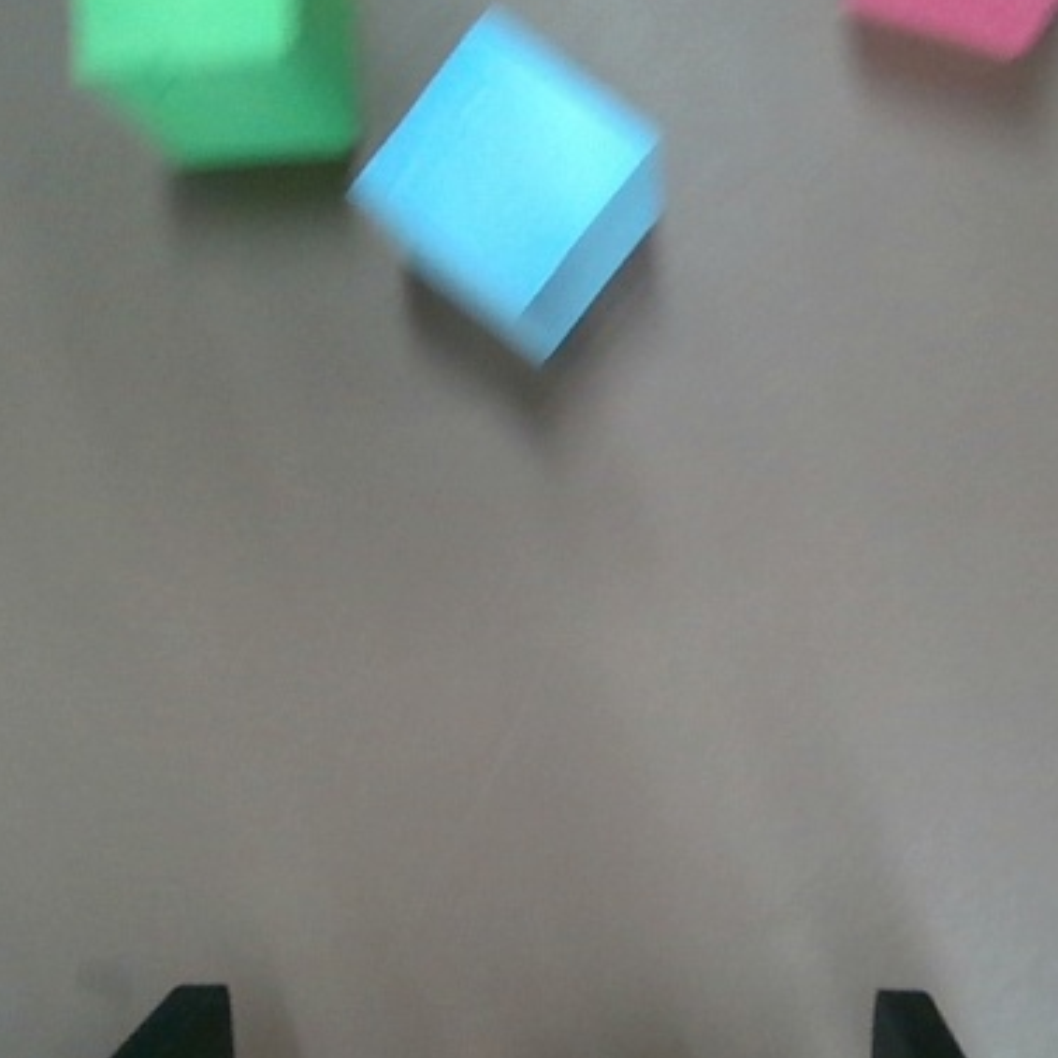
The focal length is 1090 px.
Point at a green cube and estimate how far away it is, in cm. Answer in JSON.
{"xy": [223, 54], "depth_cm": 29.9}
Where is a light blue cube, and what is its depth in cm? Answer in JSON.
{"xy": [514, 186], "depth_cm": 29.8}
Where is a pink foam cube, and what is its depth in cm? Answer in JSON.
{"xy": [989, 4], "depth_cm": 32.4}
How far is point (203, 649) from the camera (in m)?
0.37
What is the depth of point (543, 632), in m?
0.36
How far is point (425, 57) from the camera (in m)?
0.36
